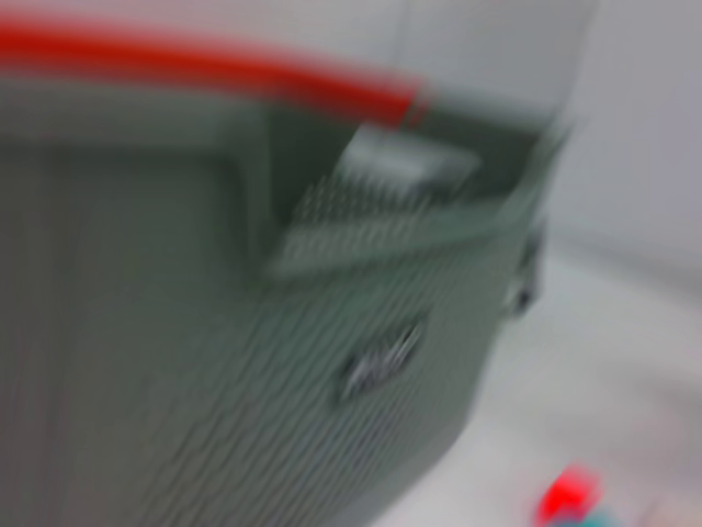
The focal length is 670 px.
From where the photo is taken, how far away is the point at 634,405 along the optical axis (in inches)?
23.68

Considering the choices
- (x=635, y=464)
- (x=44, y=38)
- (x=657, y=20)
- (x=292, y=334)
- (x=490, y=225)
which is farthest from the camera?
(x=657, y=20)

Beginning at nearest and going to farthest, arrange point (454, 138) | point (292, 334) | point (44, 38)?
point (292, 334)
point (44, 38)
point (454, 138)

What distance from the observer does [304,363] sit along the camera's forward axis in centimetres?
24.9

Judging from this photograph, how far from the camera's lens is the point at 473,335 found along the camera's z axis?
39.5 centimetres

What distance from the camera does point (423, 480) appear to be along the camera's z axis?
41.8cm

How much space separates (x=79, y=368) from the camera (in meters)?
0.175

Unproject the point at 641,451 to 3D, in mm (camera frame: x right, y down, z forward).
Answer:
(231, 143, 523)

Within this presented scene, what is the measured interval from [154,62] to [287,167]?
4.98 inches

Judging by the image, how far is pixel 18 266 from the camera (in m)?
0.154

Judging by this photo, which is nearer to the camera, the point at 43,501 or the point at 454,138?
the point at 43,501

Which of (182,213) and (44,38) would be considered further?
(44,38)

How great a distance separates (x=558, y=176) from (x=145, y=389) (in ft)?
2.881

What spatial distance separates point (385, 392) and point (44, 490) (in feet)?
0.538

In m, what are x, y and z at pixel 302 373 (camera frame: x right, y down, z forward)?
(-0.016, 0.040, 0.250)

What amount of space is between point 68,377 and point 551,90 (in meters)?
0.918

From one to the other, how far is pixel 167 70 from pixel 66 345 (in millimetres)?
322

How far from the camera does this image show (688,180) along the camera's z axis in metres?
0.881

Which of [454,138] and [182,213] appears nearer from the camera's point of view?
[182,213]

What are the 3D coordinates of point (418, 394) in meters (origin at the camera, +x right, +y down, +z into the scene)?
(0.039, 0.066, 0.347)

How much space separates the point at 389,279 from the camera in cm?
27.4

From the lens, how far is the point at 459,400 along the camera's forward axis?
419 mm

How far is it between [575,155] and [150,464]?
87.4 centimetres
